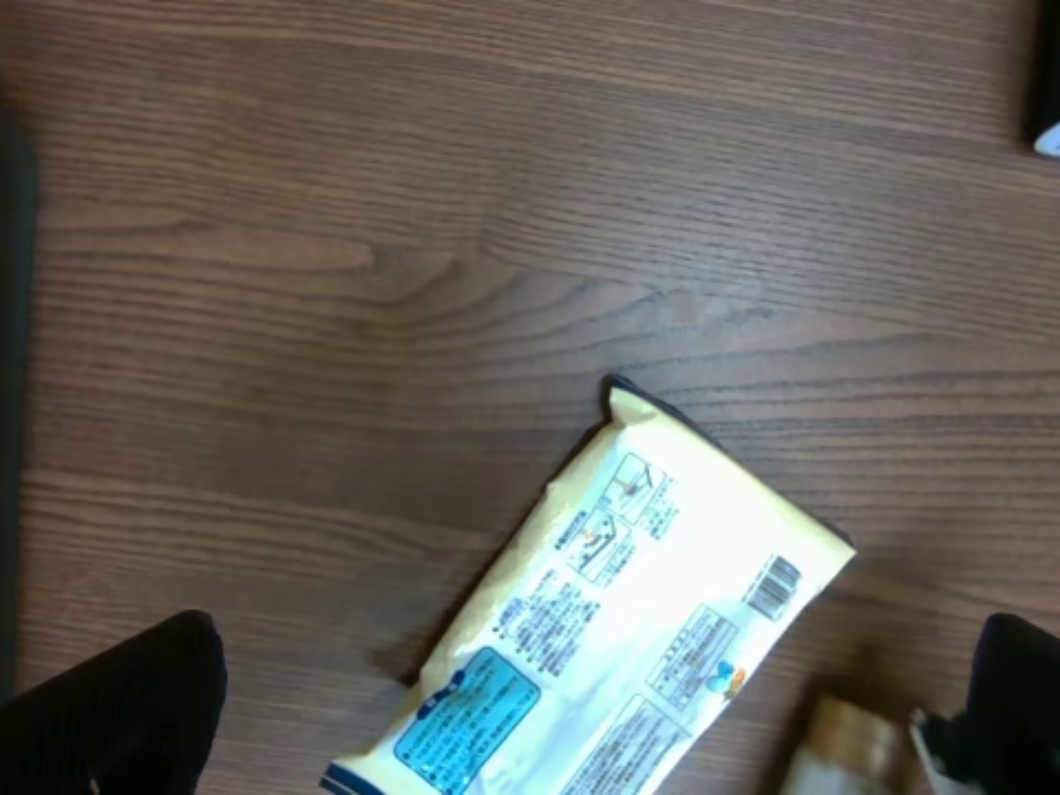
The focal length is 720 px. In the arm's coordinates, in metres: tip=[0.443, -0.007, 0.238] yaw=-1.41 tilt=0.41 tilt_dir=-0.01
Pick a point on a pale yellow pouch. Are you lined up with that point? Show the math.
Pale yellow pouch: pixel (663, 564)
Where the gripper would land: (545, 443)
Offset right in the image ≈ 0.052 m
Offset up in the image ≈ -0.051 m
Image right, in the arm's axes = (cos(yaw), sin(yaw)) = (cos(-1.41), sin(-1.41)) = (0.160, -0.987)
Image up, in the arm's axes = (-sin(yaw), cos(yaw)) = (0.987, 0.160)
Move = offset right × image right + offset up × image up = 0.052 × (0.160, -0.987) + (-0.051) × (0.987, 0.160) = (-0.042, -0.059) m
Goal = tip + move = (0.443, -0.007) + (-0.042, -0.059) = (0.401, -0.066) m
Distance to move = √((-0.042)² + (-0.059)²) = 0.072 m
Lined up (within 0.02 m)? 0.072 ≥ 0.02, so no
